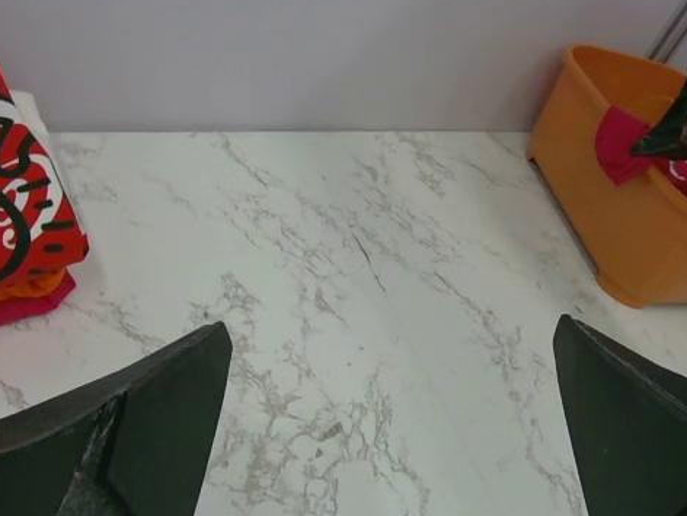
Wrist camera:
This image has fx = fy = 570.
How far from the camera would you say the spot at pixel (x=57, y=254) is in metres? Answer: Its depth is about 0.425m.
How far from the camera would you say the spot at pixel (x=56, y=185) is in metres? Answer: Its depth is about 0.434m.
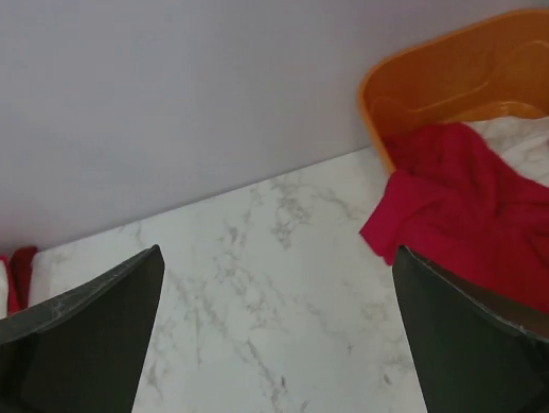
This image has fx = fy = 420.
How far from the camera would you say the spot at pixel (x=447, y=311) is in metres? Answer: Its depth is about 0.101m.
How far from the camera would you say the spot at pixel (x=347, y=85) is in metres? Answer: Its depth is about 0.558m.
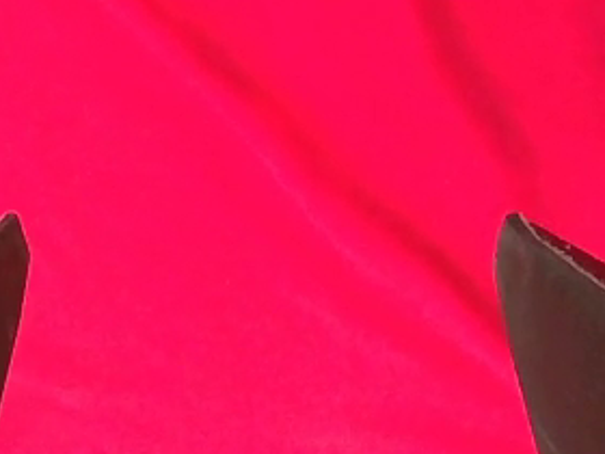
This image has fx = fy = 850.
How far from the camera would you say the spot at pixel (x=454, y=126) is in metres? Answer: Its depth is about 0.236m.
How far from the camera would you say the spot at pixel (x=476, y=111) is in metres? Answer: Its depth is about 0.233m.
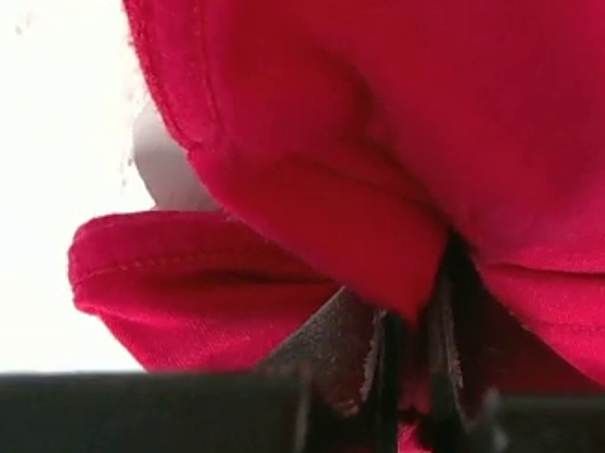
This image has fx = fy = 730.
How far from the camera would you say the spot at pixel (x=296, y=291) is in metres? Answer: Its depth is about 0.142m.
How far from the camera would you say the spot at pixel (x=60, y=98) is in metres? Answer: Its depth is about 0.140m.
